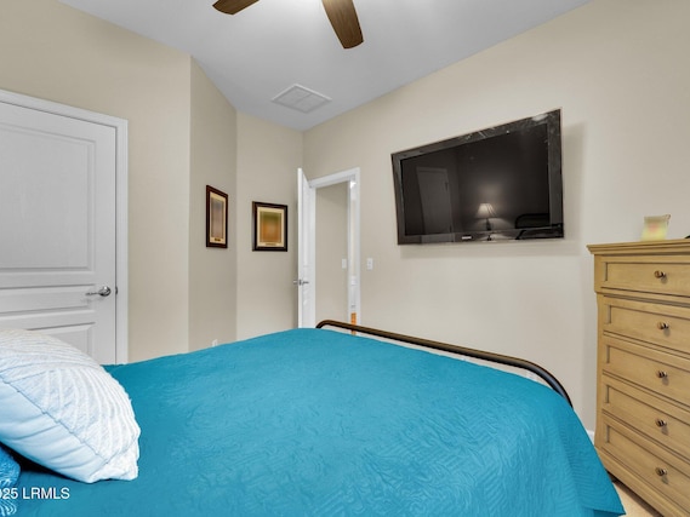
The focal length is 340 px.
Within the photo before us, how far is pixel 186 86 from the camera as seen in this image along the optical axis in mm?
2684

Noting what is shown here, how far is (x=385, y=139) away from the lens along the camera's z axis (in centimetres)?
320

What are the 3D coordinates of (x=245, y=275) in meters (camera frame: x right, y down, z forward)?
(-1.09, 0.19, 3.76)

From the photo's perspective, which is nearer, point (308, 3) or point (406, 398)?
point (406, 398)

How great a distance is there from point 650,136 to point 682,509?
5.90 ft

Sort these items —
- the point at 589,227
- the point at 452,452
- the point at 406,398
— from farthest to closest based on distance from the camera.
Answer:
the point at 589,227
the point at 406,398
the point at 452,452

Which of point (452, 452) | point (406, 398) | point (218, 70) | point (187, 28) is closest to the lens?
point (452, 452)

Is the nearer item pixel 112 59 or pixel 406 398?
pixel 406 398

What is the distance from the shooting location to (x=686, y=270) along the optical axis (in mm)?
1308

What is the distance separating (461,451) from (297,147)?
393 cm

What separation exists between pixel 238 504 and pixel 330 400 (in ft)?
1.51

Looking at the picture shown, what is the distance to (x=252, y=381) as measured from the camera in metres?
1.24

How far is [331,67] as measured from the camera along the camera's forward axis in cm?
278

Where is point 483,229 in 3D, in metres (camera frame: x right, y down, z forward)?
(1.03, -0.22, 2.43)

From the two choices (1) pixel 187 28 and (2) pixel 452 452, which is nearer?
(2) pixel 452 452

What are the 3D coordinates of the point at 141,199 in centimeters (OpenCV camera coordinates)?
(-147, -43, 251)

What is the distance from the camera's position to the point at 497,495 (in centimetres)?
73

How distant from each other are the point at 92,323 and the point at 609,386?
3130 millimetres

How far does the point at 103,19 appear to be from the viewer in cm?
235

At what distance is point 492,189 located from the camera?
7.70ft

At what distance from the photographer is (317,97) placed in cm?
330

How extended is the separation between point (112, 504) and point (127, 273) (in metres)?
2.17

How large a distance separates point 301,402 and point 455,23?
252cm
